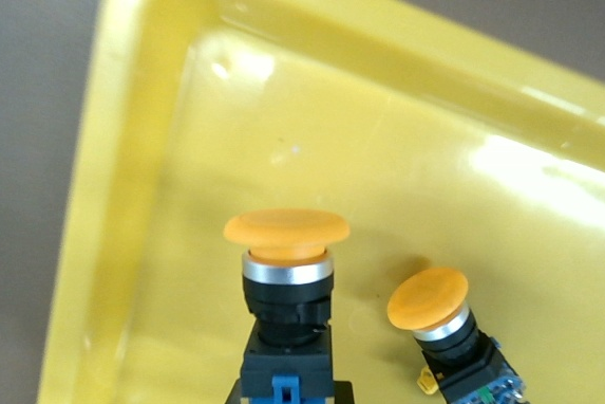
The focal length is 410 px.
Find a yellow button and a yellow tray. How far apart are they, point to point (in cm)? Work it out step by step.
Yellow button: at (429, 298), depth ≈ 18.1 cm
Yellow tray: at (464, 153), depth ≈ 18.7 cm
Gap across the image ≈ 6.8 cm
Depth gap = 18.7 - 18.1 = 0.6 cm
Distance = √(gap across the image² + depth gap²) = √(6.8² + 0.6²) = 6.8 cm
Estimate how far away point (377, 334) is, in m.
0.213
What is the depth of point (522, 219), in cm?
19.7
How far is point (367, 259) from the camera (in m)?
0.200
